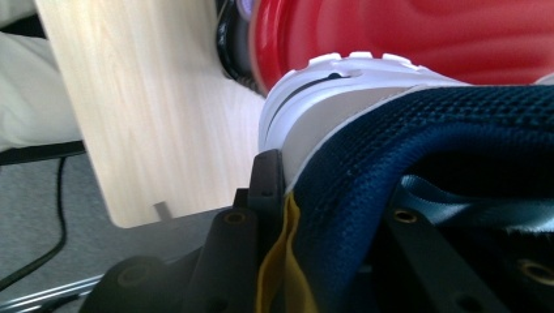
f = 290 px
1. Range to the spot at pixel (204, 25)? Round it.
about 44 cm
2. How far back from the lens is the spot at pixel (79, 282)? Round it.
about 124 cm
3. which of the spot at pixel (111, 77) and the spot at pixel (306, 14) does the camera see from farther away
the spot at pixel (111, 77)
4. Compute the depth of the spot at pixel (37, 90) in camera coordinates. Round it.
about 46 cm
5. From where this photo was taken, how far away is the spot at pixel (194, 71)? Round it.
about 46 cm
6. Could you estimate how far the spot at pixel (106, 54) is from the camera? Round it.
about 42 cm
